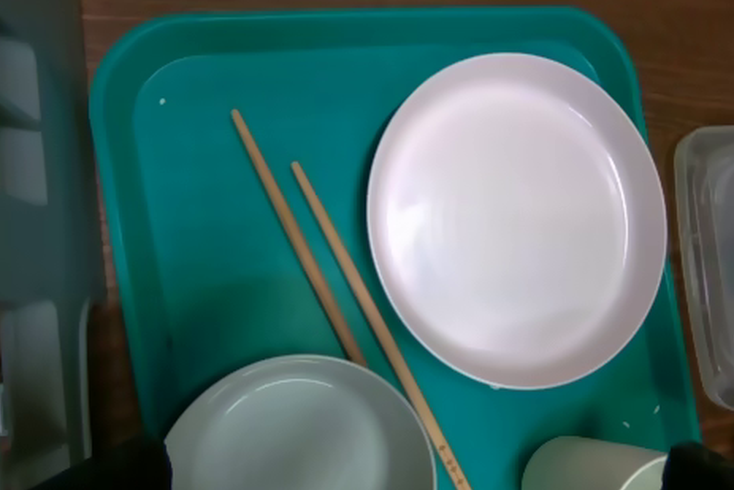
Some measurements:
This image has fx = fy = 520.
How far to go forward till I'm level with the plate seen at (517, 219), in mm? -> 215 mm
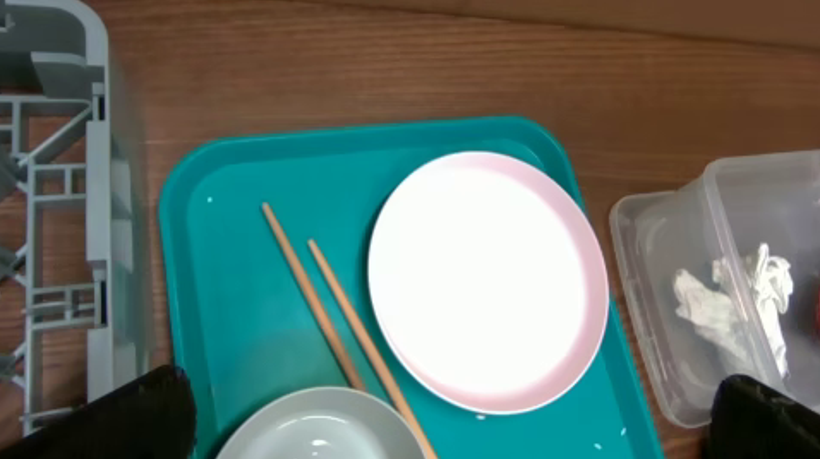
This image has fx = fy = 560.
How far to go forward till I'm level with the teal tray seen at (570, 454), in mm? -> 201 mm
